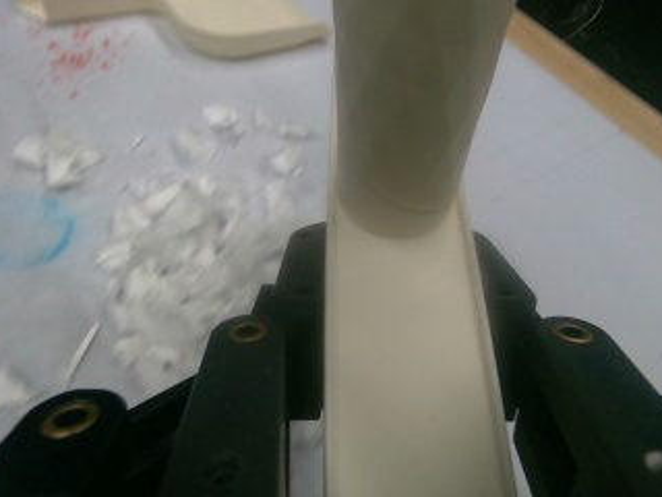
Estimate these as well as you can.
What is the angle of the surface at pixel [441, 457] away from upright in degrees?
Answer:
80°
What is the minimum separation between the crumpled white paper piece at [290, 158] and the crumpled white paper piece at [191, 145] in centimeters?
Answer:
3 cm
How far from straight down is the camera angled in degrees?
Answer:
36°
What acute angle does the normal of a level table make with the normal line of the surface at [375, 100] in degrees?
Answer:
86°
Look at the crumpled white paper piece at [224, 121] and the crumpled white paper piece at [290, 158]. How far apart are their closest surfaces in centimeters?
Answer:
2 cm
